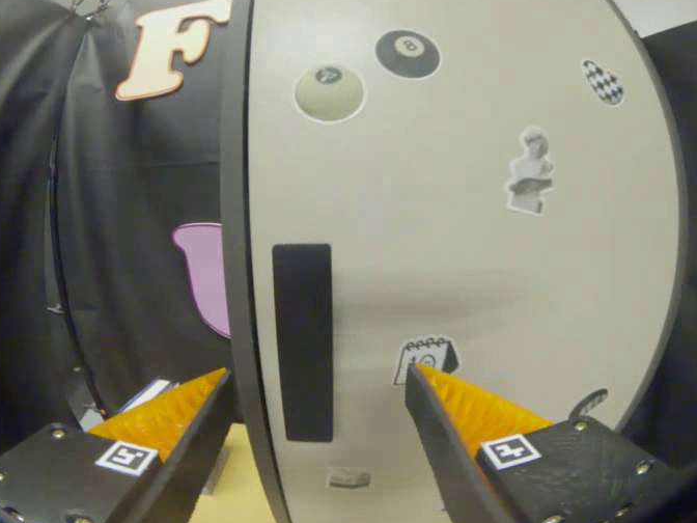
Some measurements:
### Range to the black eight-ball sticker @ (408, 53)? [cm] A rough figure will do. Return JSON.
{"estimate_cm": 18}

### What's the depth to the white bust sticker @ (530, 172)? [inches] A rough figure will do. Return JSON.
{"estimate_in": 7}

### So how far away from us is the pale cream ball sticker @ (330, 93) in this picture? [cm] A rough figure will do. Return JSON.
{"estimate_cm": 19}

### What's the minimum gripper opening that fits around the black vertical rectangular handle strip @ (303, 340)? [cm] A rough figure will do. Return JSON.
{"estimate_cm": 3}

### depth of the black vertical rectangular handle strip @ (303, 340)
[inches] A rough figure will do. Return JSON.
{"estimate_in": 8}

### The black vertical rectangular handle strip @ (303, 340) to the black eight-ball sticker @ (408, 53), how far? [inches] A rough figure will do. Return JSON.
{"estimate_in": 8}

